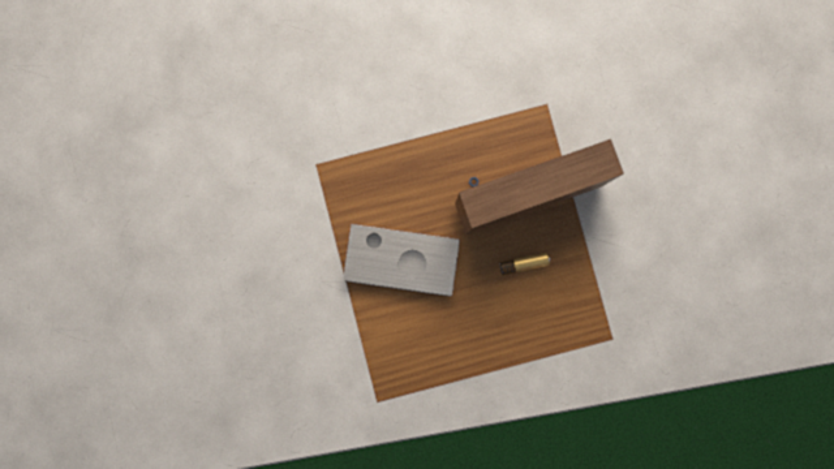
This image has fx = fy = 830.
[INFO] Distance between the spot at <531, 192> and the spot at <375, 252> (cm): 17.9
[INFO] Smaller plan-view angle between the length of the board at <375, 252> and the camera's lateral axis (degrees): 8
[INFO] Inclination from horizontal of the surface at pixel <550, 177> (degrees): 0
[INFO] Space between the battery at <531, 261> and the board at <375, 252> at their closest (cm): 4.5
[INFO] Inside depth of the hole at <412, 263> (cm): 0.7
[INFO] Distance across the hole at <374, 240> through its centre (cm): 1.6
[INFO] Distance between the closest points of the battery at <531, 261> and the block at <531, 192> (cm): 3.9
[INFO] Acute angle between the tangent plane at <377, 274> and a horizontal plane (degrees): 0
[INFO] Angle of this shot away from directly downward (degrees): 4
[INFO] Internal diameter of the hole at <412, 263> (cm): 2.9
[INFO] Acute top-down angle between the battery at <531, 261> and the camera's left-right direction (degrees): 12
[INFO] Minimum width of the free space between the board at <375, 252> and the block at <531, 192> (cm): 1.0
